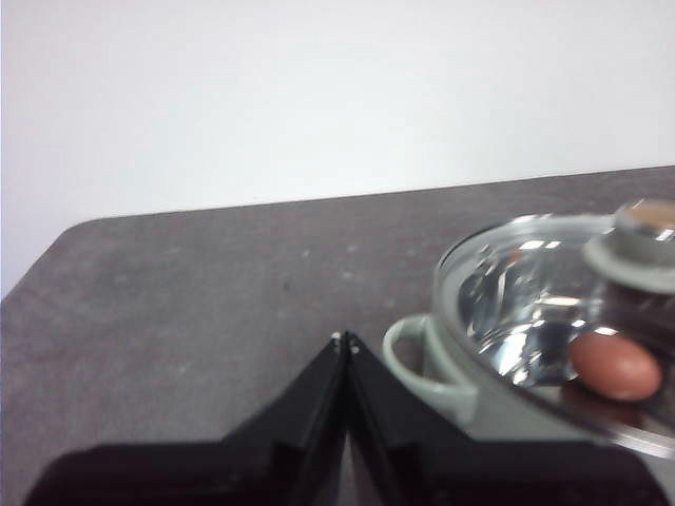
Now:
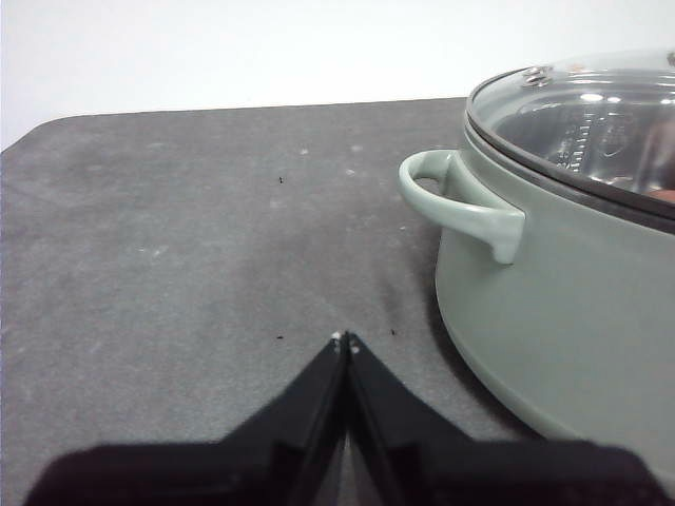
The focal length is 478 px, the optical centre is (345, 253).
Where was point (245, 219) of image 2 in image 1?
[256, 331]
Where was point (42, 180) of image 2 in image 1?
[75, 293]
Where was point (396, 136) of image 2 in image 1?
[386, 234]
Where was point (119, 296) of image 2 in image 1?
[153, 418]
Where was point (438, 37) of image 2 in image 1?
[421, 138]
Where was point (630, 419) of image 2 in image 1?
out of view
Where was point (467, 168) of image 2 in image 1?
[435, 335]
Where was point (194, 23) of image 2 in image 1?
[206, 137]
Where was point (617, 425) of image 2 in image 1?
out of view
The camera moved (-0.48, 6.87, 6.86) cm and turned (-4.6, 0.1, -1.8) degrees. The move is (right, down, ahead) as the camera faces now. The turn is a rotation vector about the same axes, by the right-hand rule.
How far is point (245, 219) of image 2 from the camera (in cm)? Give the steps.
Same point in image 1: (256, 331)
Lens distortion: small
Corrected for the turn = (256, 331) rotated by (4.6, -0.1, 1.8) degrees = (254, 289)
Shift in y = 289 - 219 = 70 px
Pixels from centre = 289 - 253 = 36 px
Depth = (focal length * move down - pixels from centre * move ahead) / shift = (478 * 6.87 - 36 * 6.86) / 70 = (3283.86 - 246.96) / 70 = 3036.9 / 70 = 43.4 cm
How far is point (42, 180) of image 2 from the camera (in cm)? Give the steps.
Same point in image 1: (75, 293)
Lens distortion: small
Corrected for the turn = (75, 293) rotated by (4.6, -0.1, 1.8) degrees = (74, 246)
Shift in y = 246 - 180 = 66 px
Pixels from centre = 246 - 253 = -7 px
Depth = (focal length * move down - pixels from centre * move ahead) / shift = (478 * 6.87 - (-7) * 6.86) / 66 = (3283.86 - (-48.02)) / 66 = 3331.88 / 66 = 50.5 cm
